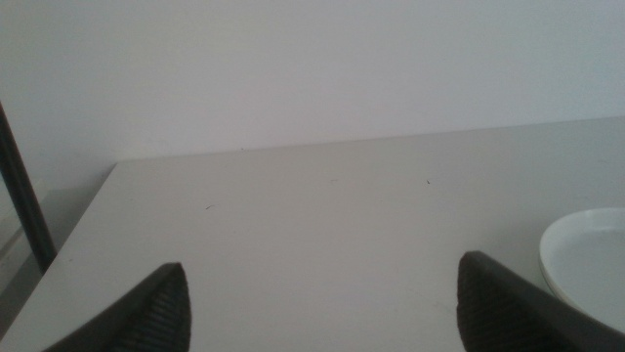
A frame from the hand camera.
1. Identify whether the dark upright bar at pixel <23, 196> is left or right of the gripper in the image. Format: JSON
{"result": "left"}
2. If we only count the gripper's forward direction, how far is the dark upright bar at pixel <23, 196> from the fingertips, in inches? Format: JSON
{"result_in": 10.4}
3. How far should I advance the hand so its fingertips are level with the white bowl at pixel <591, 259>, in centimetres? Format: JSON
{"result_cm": 21.6}
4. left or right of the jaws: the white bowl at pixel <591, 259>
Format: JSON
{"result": "right"}
